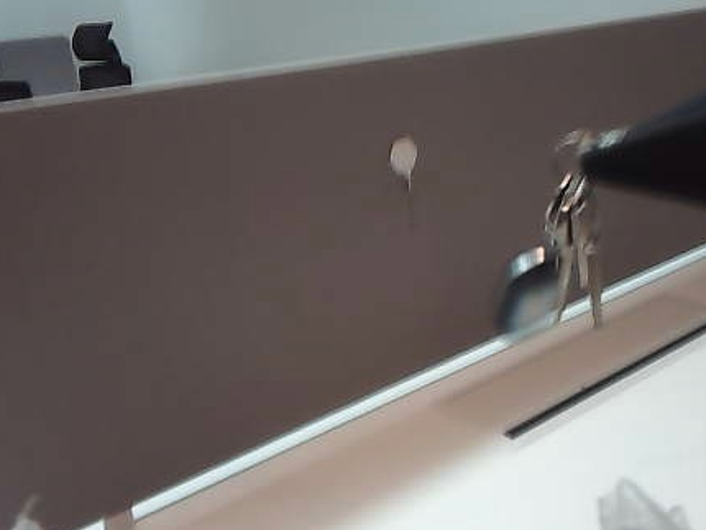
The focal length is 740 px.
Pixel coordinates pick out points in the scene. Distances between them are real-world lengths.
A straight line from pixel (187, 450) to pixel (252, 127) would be 27 cm long.
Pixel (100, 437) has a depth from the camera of 59 cm.
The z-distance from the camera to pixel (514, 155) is 78 cm.
